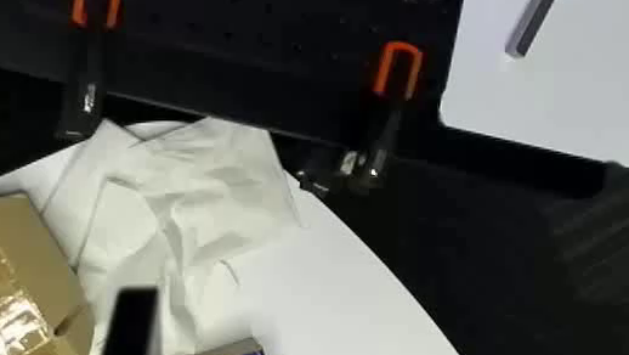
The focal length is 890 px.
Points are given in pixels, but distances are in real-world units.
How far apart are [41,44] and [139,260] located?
0.670ft

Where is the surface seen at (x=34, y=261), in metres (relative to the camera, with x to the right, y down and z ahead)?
(-0.215, 0.065, 0.664)

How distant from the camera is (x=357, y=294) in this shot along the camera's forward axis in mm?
799

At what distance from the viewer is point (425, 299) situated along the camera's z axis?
5.744 ft

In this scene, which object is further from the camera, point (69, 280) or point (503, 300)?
point (503, 300)

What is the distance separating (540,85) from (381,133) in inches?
5.99

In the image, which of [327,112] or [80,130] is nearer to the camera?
[80,130]

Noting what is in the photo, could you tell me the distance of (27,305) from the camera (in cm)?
64.5

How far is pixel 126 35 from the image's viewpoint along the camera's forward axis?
24.39 inches

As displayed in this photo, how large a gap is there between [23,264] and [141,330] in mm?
553

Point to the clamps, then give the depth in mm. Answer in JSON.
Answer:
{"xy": [95, 43], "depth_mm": 587}

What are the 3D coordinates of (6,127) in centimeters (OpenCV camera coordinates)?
(-49.0, -8.0, 138.3)

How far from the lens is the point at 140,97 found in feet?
2.040

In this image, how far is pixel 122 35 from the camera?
0.619 m

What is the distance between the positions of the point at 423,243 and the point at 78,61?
4.054ft

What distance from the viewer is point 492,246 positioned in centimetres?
179.0

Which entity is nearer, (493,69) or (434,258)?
(493,69)

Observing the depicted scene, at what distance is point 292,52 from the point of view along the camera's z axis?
65.6cm
